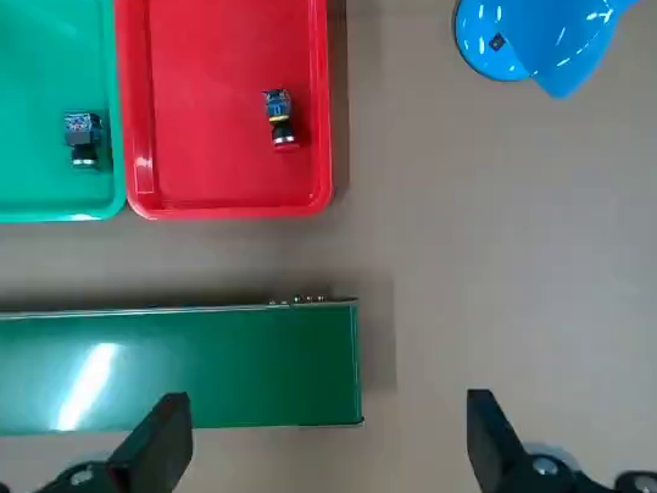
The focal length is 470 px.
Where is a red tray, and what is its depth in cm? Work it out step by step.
Position in the image: (220, 25)
Opposite edges: (120, 86), (328, 79)
Size in pixels = sqrt((328 - 120)^2 + (86 - 79)^2) = 208 px
Real size ≈ 26.1 cm
Distance = focal length * real size / size in pixels = 470 * 26.1 / 208 = 59.0 cm
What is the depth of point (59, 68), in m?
0.61
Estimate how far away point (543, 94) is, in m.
0.62
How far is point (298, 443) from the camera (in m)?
0.66
